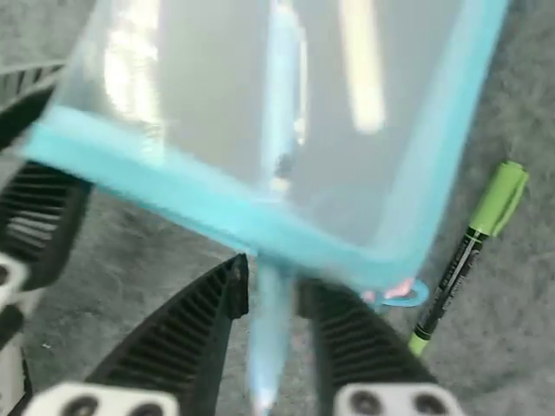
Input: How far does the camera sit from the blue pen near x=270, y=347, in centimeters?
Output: I'd say 13.7 centimeters.
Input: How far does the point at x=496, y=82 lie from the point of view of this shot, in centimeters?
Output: 20.3 centimeters.
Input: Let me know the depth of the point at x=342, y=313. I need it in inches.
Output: That's 4.1 inches.
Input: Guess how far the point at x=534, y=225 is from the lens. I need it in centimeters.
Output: I'd say 22.5 centimeters.
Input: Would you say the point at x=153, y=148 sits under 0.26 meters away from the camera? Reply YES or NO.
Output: YES
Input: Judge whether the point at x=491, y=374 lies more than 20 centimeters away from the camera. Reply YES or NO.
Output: YES
